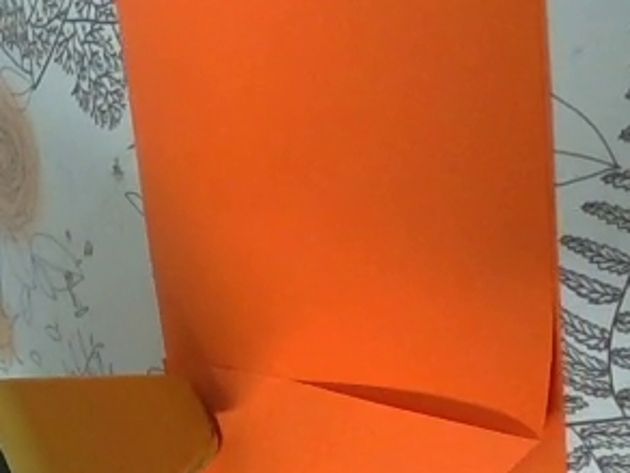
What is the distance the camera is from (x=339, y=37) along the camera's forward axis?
132mm

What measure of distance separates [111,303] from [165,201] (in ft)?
0.126

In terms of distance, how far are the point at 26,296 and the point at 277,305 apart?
107 mm

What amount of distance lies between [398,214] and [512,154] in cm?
2.3

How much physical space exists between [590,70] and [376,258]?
47 millimetres

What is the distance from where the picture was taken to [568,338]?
0.364ft

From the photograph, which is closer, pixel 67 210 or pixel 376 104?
pixel 376 104

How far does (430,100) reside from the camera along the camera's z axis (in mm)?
121

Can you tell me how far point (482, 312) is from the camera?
12.1cm

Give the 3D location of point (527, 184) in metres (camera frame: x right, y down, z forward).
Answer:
(0.028, -0.007, 0.112)

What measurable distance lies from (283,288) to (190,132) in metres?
0.035

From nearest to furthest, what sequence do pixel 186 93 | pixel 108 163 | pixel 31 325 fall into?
pixel 186 93
pixel 108 163
pixel 31 325

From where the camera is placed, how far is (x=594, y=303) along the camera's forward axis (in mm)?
107

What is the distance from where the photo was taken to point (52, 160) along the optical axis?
0.687 ft

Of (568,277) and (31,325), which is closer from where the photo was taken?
(568,277)

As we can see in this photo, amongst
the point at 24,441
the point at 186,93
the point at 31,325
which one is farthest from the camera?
the point at 31,325

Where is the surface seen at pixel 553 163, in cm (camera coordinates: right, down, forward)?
(3.1, -1.0, 10.8)

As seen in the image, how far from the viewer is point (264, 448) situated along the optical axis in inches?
6.48

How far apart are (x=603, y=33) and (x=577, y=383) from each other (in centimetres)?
4.6

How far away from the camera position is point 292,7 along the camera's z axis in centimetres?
13.9

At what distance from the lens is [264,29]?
144 mm

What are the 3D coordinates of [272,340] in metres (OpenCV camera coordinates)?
(-0.007, 0.019, 0.157)

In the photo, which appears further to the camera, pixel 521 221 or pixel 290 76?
pixel 290 76
